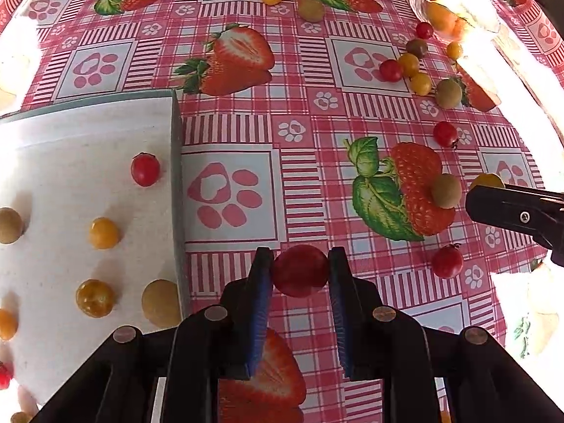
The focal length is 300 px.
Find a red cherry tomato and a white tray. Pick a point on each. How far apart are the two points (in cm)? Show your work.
Red cherry tomato: pixel (300, 271), depth ≈ 11.4 cm
White tray: pixel (53, 133), depth ≈ 17.3 cm
Gap across the image ≈ 20.3 cm
Depth gap = 17.3 - 11.4 = 5.9 cm
Total distance = √(gap across the image² + depth gap²) = √(20.3² + 5.9²) = 21.1 cm
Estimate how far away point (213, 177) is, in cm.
19.2
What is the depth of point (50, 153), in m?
0.172
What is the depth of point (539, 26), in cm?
34.4
